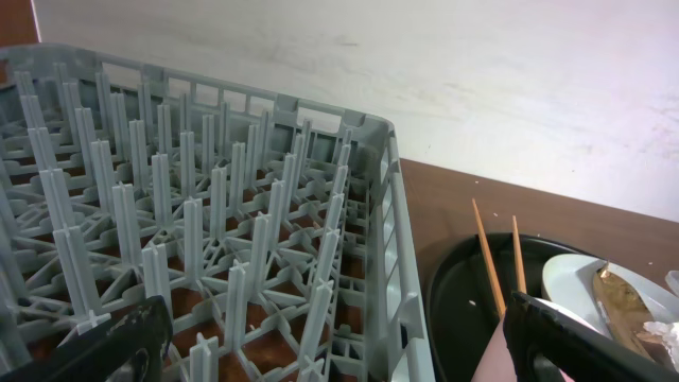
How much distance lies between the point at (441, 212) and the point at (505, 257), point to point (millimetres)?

around 105 mm

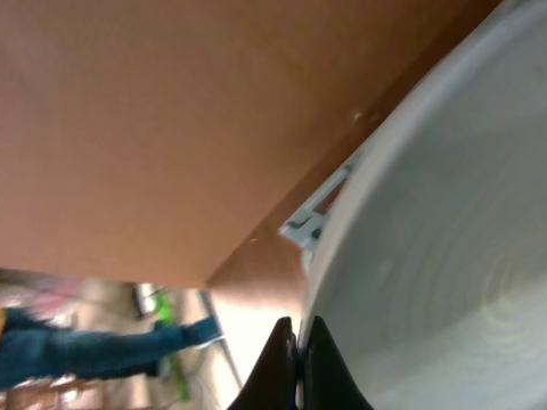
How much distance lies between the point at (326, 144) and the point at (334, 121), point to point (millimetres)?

around 38 mm

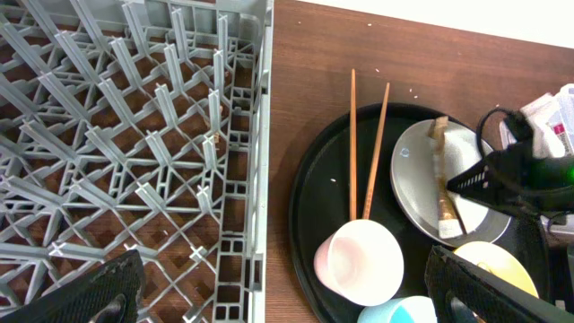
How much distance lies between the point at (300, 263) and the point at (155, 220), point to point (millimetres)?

around 171 mm

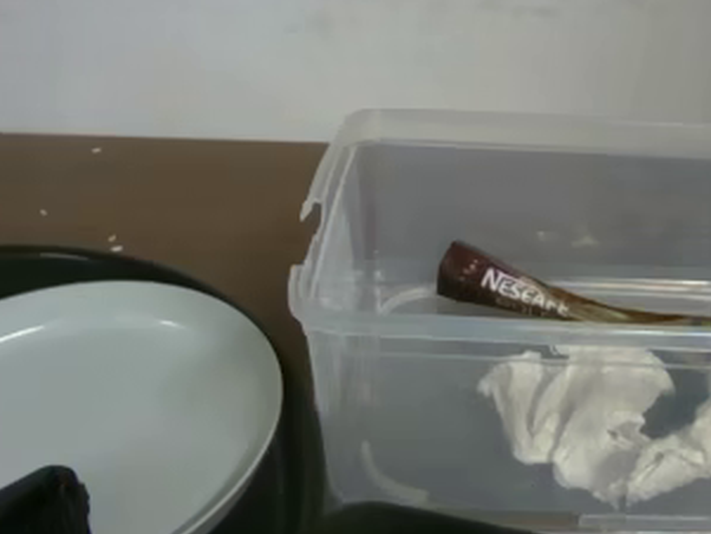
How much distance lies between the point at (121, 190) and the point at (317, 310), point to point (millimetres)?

around 343 mm

